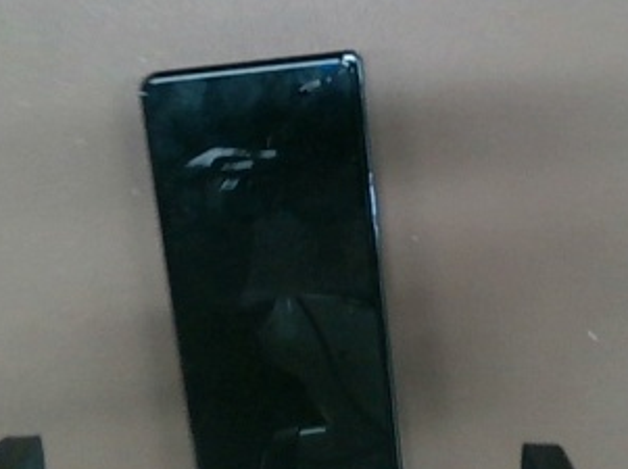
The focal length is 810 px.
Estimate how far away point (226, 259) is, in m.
0.264
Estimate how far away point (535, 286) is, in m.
0.278
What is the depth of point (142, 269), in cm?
27.5
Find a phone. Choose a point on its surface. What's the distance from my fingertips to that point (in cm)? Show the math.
Where the fingertips would meet: pixel (290, 461), depth ~ 16.4 cm
Phone: pixel (257, 144), depth ~ 25.6 cm
Ahead = object depth - fingertip depth = 25.6 - 16.4 = 9.2 cm
Right of the fingertips ~ -1.6 cm
Down from the fingertips ~ -6.7 cm
Straight-line distance = sqrt(ahead**2 + right**2 + down**2) = sqrt(9.2**2 + (-1.6)**2 + (-6.7)**2) = 11.5 cm
